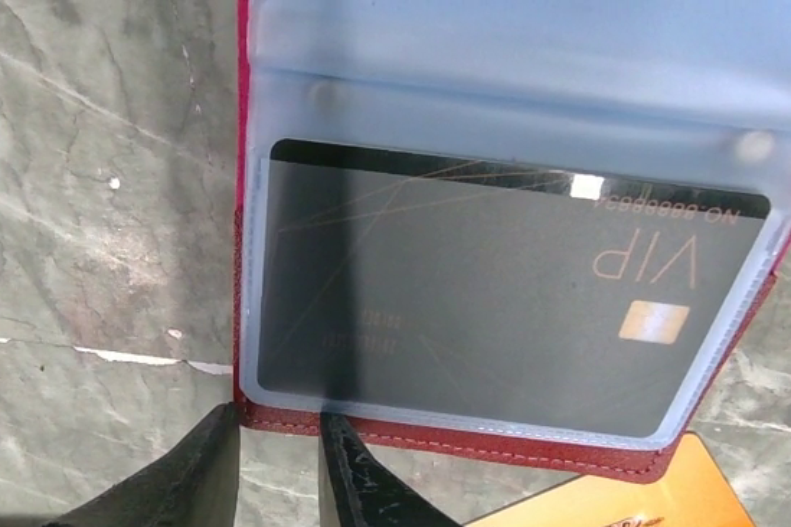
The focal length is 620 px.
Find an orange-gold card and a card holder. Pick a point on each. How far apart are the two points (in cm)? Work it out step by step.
Orange-gold card: at (682, 509), depth ~ 16.2 cm
Card holder: at (516, 226), depth ~ 10.9 cm
Offset in the image plane ~ 8.9 cm
Depth offset = 16.2 - 10.9 = 5.3 cm
Total distance = sqrt(offset in the image plane**2 + depth offset**2) = sqrt(8.9**2 + 5.3**2) = 10.4 cm
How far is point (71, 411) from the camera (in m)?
0.160
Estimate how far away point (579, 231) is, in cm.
10.8
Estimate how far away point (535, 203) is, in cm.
10.7
